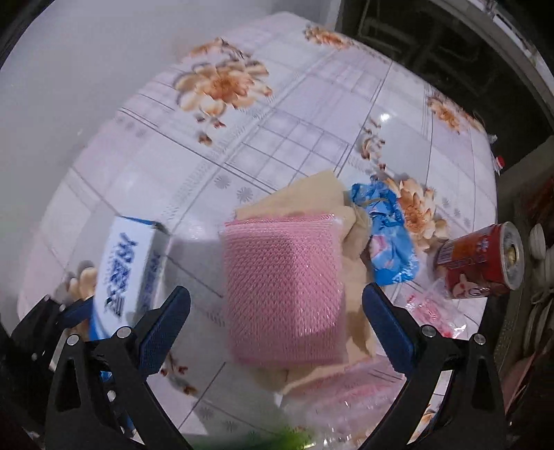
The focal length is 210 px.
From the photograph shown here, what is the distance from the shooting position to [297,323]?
0.402ft

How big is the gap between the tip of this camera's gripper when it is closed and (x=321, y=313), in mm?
33

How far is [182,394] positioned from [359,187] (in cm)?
24.8

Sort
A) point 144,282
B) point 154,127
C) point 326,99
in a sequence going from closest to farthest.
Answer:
1. point 144,282
2. point 154,127
3. point 326,99

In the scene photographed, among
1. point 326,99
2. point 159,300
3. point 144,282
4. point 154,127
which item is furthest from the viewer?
point 326,99

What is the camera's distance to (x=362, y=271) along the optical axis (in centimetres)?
16.3

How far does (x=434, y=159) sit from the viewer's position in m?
0.218

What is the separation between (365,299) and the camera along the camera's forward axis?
105 millimetres

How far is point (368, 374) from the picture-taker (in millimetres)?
151

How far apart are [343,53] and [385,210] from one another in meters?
0.331

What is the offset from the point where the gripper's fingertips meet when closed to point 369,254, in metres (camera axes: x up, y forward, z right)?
(0.017, 0.023, 0.073)

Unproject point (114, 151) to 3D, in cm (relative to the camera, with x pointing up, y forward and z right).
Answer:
(9.3, 18.8, -19.1)

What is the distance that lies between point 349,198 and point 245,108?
0.155 meters

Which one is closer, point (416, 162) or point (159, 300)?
point (159, 300)

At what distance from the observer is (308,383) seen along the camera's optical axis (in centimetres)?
14.8

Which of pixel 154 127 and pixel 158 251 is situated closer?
pixel 158 251

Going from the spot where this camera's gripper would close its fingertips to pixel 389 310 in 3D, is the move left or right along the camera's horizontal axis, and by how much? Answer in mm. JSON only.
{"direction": "right", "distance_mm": 50}

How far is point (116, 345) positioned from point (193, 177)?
0.169m

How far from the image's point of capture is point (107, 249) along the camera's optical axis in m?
0.136

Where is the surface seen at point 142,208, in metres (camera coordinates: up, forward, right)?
(0.021, 0.181, -0.131)

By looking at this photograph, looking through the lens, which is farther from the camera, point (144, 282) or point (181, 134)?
point (181, 134)

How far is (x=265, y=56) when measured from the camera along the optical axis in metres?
0.248

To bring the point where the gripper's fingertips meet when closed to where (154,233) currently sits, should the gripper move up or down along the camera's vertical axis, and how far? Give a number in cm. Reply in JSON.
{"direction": "up", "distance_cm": 3.3}

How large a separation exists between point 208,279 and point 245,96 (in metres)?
0.214

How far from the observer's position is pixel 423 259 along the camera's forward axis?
0.181m

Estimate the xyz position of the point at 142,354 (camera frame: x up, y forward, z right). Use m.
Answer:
(-0.045, 0.056, -0.047)

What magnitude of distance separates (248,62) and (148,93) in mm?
150
